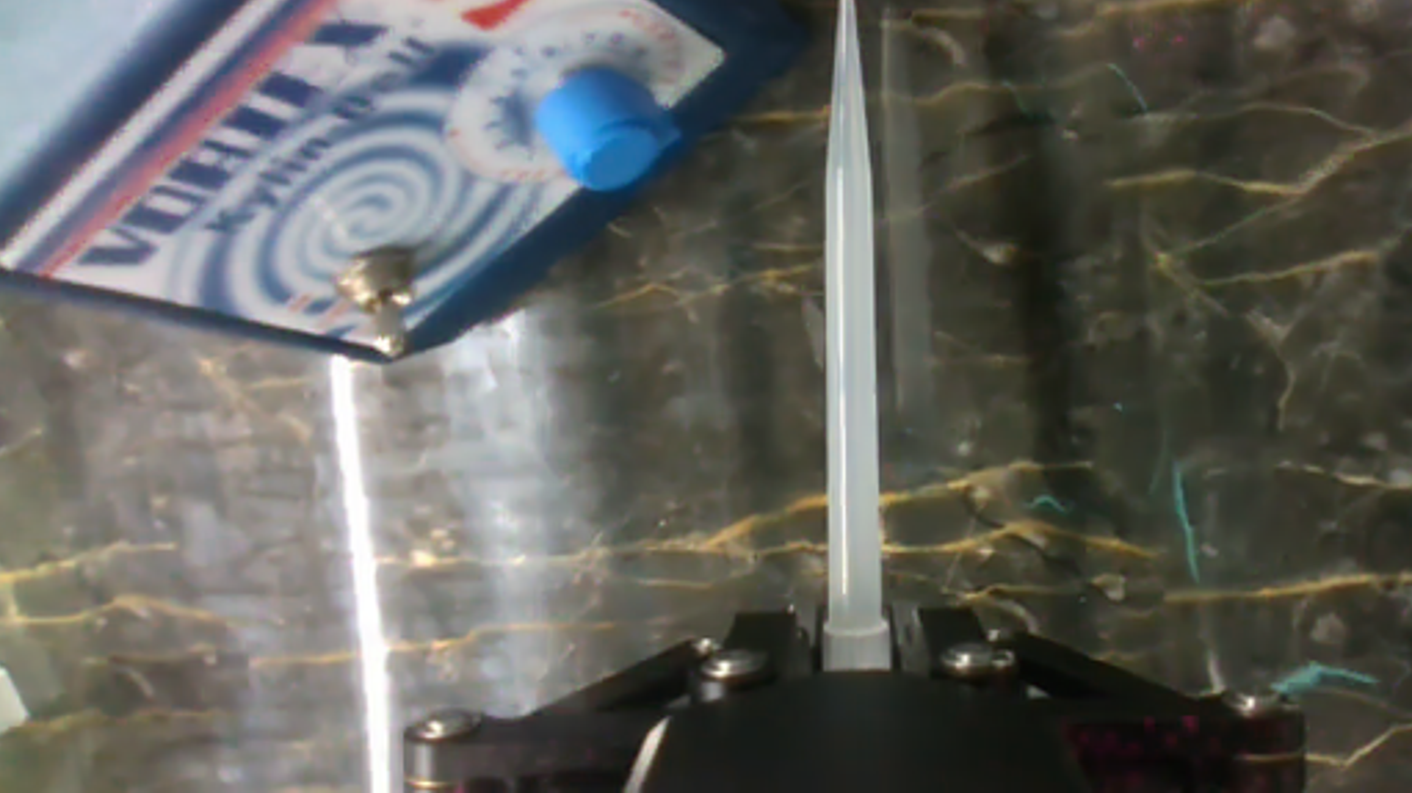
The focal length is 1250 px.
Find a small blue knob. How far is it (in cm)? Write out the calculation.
Pixel: (606, 128)
Edge pixels: (567, 78), (643, 173)
Size in the image = √((643 - 567)² + (173 - 78)²) = 122 px
Physical size ≈ 2.3 cm
Depth = focal length × physical size / size in the image = 1250 × 2.3 / 122 = 23.6 cm
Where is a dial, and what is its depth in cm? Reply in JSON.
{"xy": [620, 34], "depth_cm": 24.0}
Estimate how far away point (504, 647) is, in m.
0.35
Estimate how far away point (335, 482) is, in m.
0.35
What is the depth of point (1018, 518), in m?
0.32
